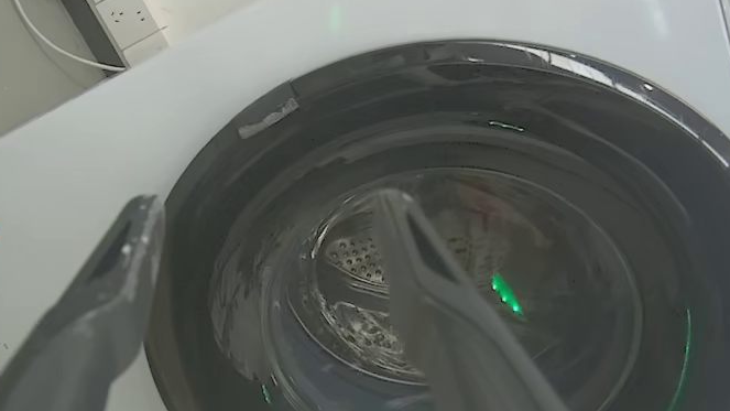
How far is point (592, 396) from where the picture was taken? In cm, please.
Roughly 50.6 centimeters from the viewpoint.
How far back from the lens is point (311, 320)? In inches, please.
It's about 20.9 inches away.
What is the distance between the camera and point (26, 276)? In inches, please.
Point (26, 276) sits about 20.0 inches away.
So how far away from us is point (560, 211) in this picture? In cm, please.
I'd say 43.4 centimeters.
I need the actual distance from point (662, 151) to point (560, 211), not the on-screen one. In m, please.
I get 0.080 meters.
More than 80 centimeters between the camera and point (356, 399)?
no
